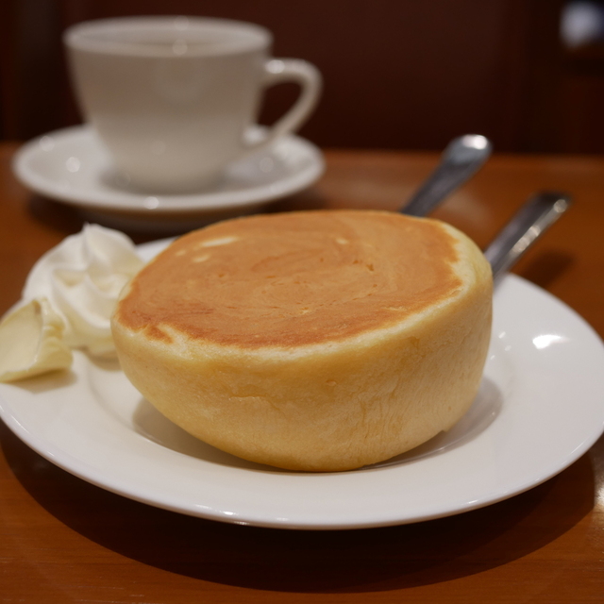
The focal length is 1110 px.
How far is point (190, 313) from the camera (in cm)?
34.3
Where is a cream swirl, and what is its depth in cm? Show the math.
Position in the image: (85, 284)
Edge pixels: (73, 347), (97, 225)
Size in the image = sqrt((97 - 73)^2 + (347 - 225)^2) = 124 px
Actual size: about 4.5 cm
Distance = focal length * actual size / size in the image = 1110 * 4.5 / 124 = 40.3 cm
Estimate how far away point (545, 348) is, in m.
0.375
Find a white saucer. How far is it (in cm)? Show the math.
Position in the image: (109, 193)
Edge pixels: (16, 174), (313, 179)
Size in the image = sqrt((313 - 16)^2 + (179 - 174)^2) = 297 px
Actual size: about 15.0 cm
Distance = focal length * actual size / size in the image = 1110 * 15.0 / 297 = 56.1 cm
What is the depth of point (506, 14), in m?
0.708
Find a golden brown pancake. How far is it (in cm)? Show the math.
Position in the image: (311, 335)
Edge pixels: (116, 343), (487, 327)
Size in the image = sqrt((487 - 116)^2 + (343 - 327)^2) = 371 px
Actual size: about 11.2 cm
Distance = focal length * actual size / size in the image = 1110 * 11.2 / 371 = 33.5 cm
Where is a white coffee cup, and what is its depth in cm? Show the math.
Position in the image: (181, 94)
Edge pixels: (74, 83), (313, 106)
Size in the image = sqrt((313 - 74)^2 + (106 - 83)^2) = 240 px
Actual size: about 11.5 cm
Distance = focal length * actual size / size in the image = 1110 * 11.5 / 240 = 53.2 cm
